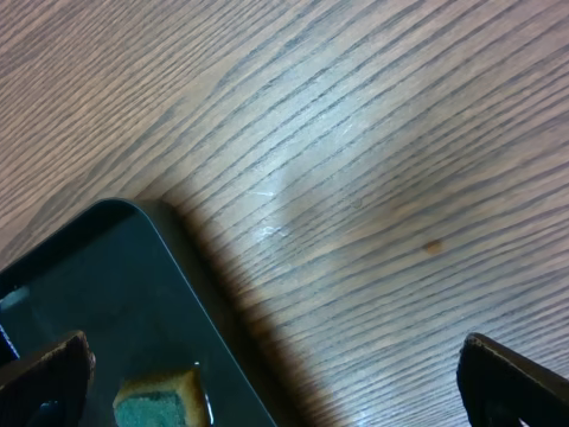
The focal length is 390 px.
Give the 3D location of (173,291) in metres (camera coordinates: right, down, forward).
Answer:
(-0.072, 0.050, 0.246)

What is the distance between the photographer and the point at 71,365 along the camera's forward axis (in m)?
0.086

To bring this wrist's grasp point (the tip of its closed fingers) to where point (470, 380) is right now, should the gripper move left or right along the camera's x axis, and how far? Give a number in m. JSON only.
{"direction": "right", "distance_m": 0.047}

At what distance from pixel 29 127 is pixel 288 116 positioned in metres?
0.178

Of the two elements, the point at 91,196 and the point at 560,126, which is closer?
the point at 560,126

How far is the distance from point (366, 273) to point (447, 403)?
0.092 metres

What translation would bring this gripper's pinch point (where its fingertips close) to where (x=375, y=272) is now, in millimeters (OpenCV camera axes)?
(56, 0, 131)

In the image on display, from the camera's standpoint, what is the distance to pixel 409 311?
226 millimetres

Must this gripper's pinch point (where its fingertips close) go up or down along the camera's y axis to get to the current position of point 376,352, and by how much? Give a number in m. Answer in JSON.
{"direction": "down", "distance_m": 0.050}

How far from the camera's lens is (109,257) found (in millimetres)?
251

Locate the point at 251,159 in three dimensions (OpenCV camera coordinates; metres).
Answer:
(-0.020, -0.032, 0.228)

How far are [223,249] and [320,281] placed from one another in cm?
6.3

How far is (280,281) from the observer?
0.237m

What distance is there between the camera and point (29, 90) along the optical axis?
24.8cm

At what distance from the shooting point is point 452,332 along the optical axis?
0.223 meters

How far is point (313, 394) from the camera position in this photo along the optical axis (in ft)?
0.806

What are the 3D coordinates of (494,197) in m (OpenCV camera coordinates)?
(0.112, -0.009, 0.208)

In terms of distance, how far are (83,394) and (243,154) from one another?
16.0 centimetres

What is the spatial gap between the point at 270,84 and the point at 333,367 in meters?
0.175

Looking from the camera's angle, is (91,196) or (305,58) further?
(91,196)

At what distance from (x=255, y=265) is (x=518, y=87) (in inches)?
6.78

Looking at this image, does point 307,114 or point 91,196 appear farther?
point 91,196

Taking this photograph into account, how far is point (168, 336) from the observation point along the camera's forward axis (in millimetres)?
253

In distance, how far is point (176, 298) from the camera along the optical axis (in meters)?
0.246

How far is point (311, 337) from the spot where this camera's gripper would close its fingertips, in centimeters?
15.2
